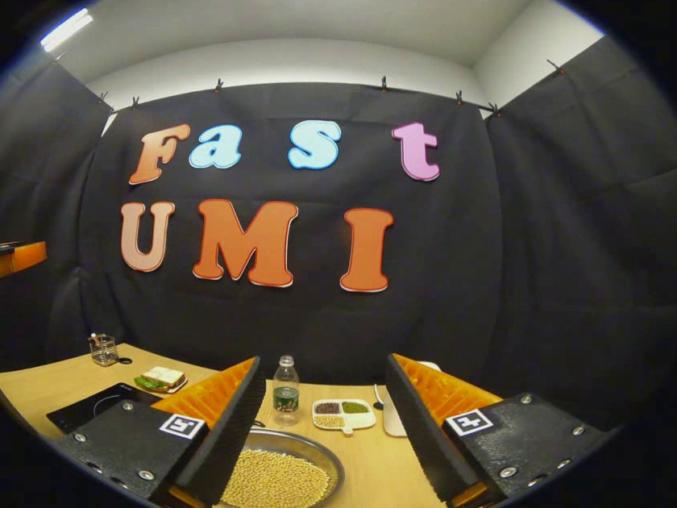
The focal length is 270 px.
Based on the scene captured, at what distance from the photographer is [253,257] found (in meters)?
0.80

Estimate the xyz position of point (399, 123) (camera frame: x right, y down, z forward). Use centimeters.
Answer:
(24.8, -57.6, 88.0)

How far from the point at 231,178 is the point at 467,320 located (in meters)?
1.02

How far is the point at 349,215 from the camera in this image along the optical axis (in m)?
0.84

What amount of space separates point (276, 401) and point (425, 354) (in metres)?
0.58

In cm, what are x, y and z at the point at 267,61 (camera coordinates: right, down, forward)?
(-46.5, -151.8, 127.2)

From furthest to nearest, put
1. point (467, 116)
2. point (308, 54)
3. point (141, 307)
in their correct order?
1. point (308, 54)
2. point (467, 116)
3. point (141, 307)

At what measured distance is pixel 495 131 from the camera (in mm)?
891

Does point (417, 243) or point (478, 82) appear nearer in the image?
point (417, 243)

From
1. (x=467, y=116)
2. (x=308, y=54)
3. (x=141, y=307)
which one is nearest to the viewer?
(x=141, y=307)

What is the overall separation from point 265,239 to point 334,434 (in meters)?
0.66

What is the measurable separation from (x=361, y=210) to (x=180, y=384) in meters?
0.82

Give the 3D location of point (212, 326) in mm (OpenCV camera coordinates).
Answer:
(-425, 283, 776)

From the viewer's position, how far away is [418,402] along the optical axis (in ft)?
0.28

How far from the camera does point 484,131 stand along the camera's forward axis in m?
0.89

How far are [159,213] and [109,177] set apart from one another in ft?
1.51

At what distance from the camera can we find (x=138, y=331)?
29.38 inches

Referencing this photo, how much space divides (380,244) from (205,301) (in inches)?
24.67

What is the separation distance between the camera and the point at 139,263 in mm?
773

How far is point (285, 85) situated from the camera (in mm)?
888

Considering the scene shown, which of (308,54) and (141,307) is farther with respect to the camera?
(308,54)

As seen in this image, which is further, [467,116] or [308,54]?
[308,54]

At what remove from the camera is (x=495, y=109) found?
2.929 feet
